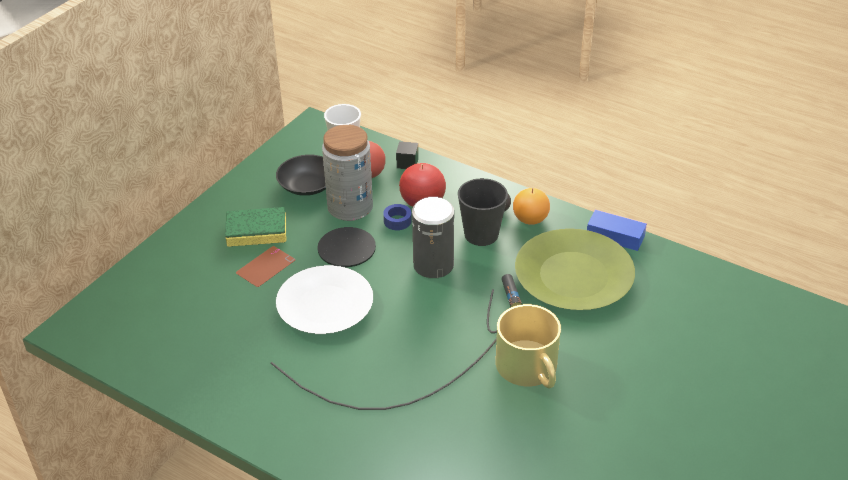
The cup at (482, 220) sits 1.79 m from the camera.
Along the camera's viewing axis, the bowl at (302, 175) is 1.98 m out.
In this image, the depth of the block at (618, 229) is roughly 1.82 m.
From the viewpoint of this photo, the card at (265, 266) is 1.80 m away.
